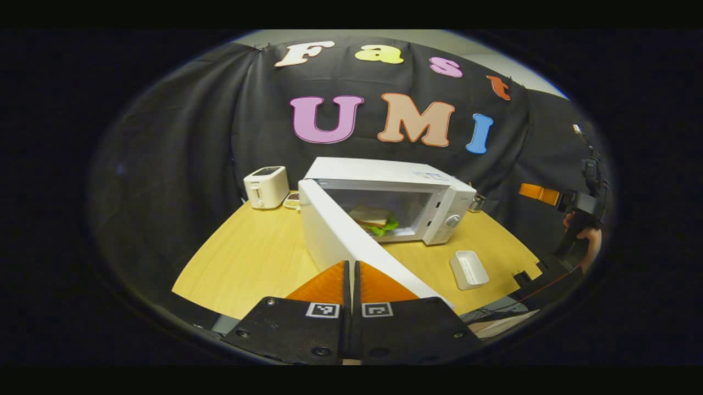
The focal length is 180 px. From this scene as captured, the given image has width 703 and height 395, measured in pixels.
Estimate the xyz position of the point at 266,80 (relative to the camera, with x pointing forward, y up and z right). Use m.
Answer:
(0.577, 0.649, -0.411)

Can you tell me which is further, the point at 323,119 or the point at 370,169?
the point at 323,119

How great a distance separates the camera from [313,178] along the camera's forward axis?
1.110 feet

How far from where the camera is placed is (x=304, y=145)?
2.419ft

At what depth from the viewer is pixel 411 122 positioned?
66.4 cm

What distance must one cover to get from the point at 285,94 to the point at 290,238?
27.47 inches

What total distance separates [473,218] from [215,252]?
972mm

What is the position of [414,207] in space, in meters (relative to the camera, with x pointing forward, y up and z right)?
(0.491, -0.027, 0.183)

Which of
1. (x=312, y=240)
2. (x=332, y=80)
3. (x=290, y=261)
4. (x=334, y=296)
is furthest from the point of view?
(x=332, y=80)

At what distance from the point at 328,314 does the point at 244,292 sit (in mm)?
338

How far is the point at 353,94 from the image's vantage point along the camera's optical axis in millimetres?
613

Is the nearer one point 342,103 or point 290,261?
point 290,261

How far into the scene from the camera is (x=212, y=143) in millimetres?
553

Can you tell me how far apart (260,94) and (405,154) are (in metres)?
0.775

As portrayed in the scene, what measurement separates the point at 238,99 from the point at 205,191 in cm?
53.4

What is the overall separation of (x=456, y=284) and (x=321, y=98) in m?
0.878

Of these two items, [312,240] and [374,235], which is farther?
[374,235]

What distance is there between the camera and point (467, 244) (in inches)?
18.80

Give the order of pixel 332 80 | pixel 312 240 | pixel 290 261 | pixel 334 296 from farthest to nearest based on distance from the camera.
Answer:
pixel 332 80, pixel 290 261, pixel 312 240, pixel 334 296

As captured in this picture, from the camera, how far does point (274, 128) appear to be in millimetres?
690

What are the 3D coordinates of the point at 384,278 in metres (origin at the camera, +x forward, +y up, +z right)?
(0.111, -0.063, 0.023)

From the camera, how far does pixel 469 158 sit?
73.3cm

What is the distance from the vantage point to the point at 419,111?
2.095 ft
